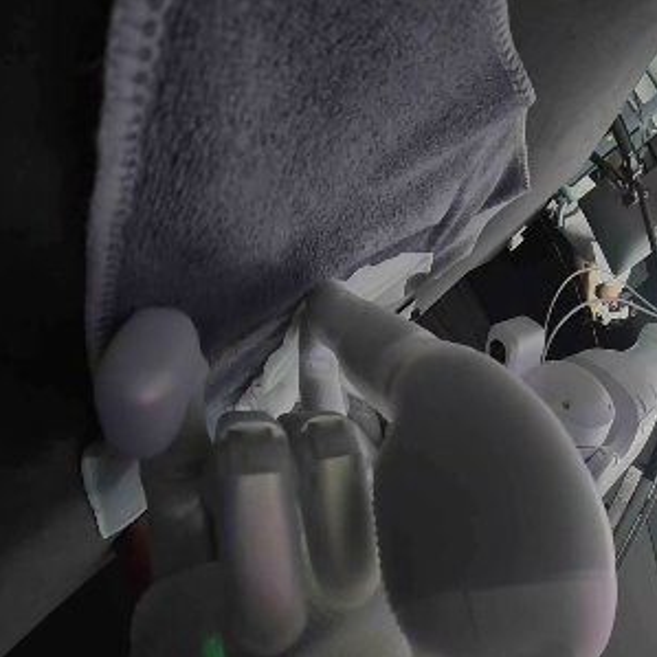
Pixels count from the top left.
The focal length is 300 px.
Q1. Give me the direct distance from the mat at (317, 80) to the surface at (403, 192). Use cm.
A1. Somewhere around 6.0 cm.

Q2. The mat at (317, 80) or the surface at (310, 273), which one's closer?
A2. The mat at (317, 80), by the look of it.

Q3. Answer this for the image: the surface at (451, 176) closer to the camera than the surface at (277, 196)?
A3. no

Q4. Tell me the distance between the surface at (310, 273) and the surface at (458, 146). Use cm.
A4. Around 6.5 cm, point to point.

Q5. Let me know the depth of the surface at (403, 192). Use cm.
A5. The camera is 10.3 cm from the surface at (403, 192).

